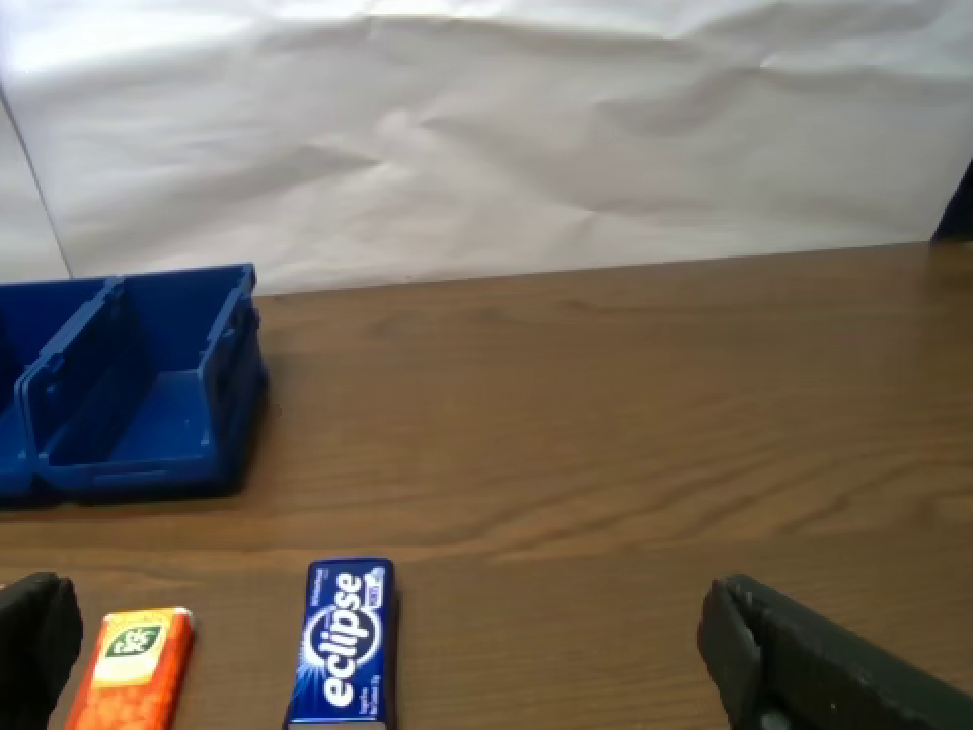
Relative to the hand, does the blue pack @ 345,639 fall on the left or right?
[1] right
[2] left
[2] left
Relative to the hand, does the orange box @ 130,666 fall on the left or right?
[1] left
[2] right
[1] left
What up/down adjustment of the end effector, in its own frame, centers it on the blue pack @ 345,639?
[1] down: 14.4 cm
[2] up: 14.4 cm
[1] down: 14.4 cm
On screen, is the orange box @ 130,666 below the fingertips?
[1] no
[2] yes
[2] yes
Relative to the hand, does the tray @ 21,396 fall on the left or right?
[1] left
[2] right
[1] left
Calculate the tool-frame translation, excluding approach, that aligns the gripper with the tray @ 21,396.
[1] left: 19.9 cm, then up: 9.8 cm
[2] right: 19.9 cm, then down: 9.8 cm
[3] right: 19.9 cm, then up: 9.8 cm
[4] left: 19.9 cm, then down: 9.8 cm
[4] left: 19.9 cm, then down: 9.8 cm
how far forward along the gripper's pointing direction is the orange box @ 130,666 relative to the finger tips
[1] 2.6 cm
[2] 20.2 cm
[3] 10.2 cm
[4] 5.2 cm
[3] 10.2 cm
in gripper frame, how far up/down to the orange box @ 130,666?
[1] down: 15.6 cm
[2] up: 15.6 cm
[1] down: 15.6 cm
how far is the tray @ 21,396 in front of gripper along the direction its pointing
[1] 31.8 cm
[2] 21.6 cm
[2] 21.6 cm
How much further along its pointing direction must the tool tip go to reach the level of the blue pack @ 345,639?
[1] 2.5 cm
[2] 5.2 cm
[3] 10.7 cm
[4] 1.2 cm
[3] 10.7 cm
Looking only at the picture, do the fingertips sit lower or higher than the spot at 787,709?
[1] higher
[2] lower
[1] higher
